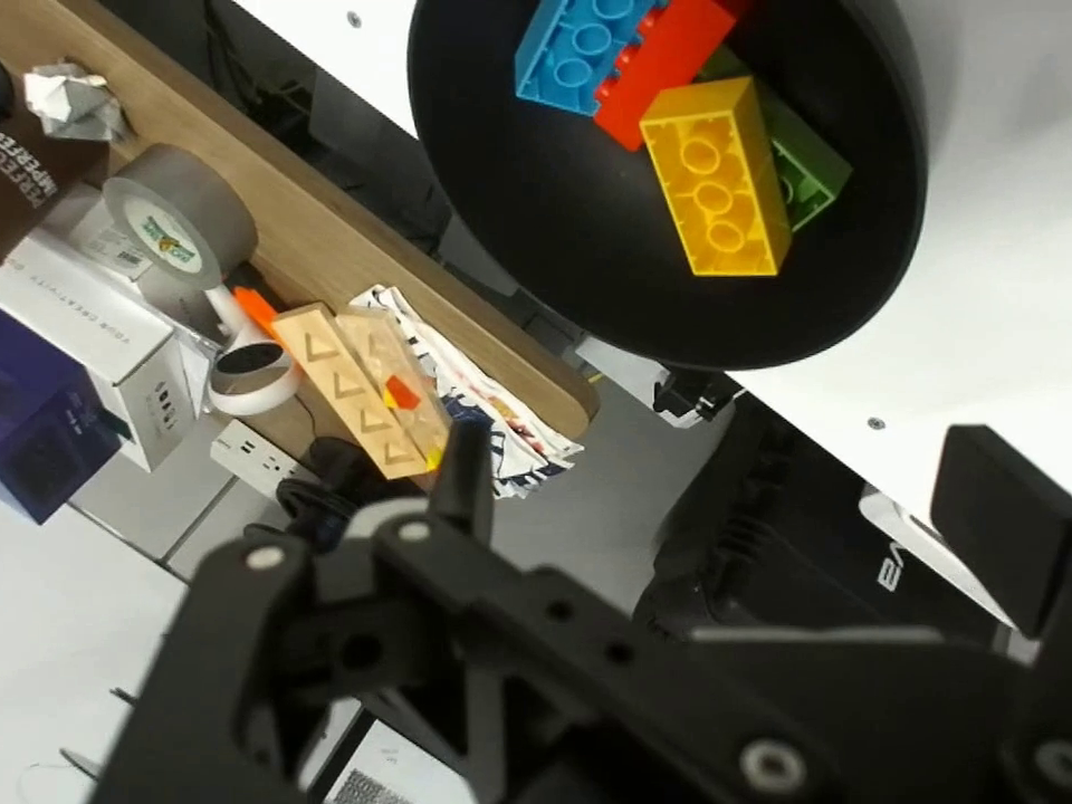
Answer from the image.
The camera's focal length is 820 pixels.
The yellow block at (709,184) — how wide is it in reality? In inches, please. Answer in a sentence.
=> The real width of the yellow block at (709,184) is roughly 1.5 inches.
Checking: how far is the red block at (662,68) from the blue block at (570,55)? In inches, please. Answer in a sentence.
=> The distance separating the red block at (662,68) and the blue block at (570,55) is roughly 1.2 inches.
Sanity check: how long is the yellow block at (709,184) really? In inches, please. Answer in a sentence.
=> Taking its longest dimension, the yellow block at (709,184) measures about 2.6 inches.
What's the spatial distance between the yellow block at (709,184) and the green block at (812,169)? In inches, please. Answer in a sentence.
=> The Euclidean distance from the yellow block at (709,184) to the green block at (812,169) measures 1.4 inches.
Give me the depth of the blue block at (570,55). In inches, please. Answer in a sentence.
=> Judging by eye, the blue block at (570,55) is 10.4 inches from the camera.
